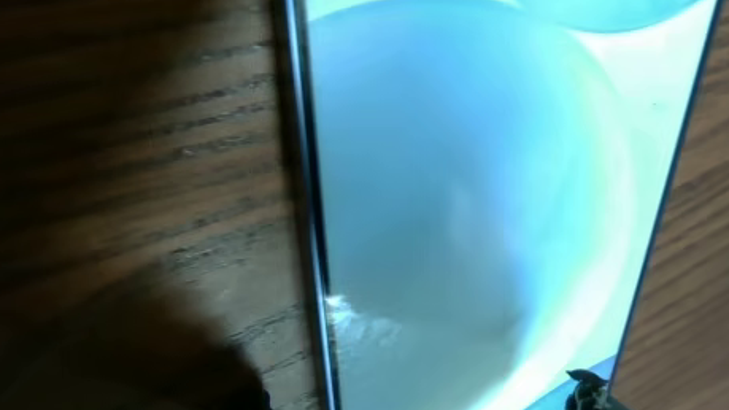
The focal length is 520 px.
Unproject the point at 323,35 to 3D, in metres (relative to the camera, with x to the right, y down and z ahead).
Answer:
(-0.005, -0.021, 0.065)

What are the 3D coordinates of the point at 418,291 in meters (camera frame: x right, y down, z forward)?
(0.010, 0.015, 0.090)

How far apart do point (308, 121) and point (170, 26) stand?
19 mm

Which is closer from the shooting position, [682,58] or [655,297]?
[682,58]

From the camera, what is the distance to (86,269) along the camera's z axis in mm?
72

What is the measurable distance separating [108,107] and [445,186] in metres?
0.05

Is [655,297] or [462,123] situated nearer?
[462,123]

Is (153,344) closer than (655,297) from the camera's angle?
Yes

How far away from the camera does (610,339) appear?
12.0 cm

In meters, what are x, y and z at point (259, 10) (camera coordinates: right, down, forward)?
(-0.013, -0.024, 0.067)

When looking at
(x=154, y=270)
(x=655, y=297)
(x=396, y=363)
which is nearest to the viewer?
(x=154, y=270)

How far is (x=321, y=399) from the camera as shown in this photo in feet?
0.33

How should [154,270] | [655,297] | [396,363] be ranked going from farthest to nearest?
[655,297] → [396,363] → [154,270]

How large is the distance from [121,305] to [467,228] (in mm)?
55

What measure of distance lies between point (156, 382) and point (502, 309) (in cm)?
6.3

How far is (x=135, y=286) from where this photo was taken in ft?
0.25

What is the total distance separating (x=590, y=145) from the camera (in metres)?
0.09

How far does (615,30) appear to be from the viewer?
0.08 meters

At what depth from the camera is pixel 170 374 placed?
0.276ft

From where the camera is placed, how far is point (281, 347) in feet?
0.30

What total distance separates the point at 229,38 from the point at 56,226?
32 mm

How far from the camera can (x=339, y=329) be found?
0.288 feet

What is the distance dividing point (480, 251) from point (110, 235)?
2.29 inches
